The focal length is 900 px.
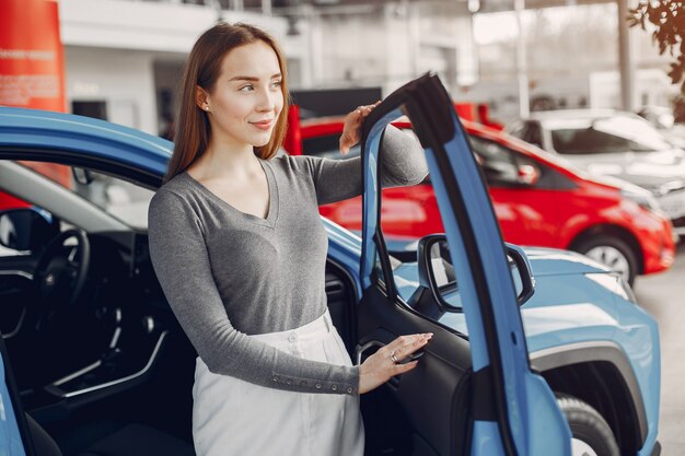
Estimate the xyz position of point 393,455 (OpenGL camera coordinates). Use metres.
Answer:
(0.13, -0.56, -2.23)

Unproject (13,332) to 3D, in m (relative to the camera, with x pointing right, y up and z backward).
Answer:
(-1.23, -0.39, -3.36)

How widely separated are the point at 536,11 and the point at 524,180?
2087cm

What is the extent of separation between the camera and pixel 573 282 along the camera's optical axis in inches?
110

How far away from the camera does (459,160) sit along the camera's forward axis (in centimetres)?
156

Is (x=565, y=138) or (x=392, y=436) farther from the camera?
(x=565, y=138)

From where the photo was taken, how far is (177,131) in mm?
2008

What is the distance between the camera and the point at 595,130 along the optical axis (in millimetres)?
10055

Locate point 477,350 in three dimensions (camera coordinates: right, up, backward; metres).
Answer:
(0.25, -0.23, -1.66)

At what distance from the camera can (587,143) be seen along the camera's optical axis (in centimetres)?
1003

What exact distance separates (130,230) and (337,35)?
85.6ft

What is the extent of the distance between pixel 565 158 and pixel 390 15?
63.7 ft

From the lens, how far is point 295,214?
2.02 meters

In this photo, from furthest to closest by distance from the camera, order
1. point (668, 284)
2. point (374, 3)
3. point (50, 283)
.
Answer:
point (374, 3) > point (668, 284) > point (50, 283)

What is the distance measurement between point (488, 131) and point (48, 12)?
346 centimetres

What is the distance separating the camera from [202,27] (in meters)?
21.1

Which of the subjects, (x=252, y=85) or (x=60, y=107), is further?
(x=60, y=107)

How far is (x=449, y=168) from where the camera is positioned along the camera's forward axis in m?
1.57

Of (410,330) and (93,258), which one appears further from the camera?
(93,258)

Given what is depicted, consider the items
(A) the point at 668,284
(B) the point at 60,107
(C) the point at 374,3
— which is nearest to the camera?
(B) the point at 60,107

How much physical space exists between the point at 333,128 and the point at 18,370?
4.19m

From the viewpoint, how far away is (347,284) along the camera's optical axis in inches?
96.3

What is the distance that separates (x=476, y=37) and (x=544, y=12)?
7.56ft
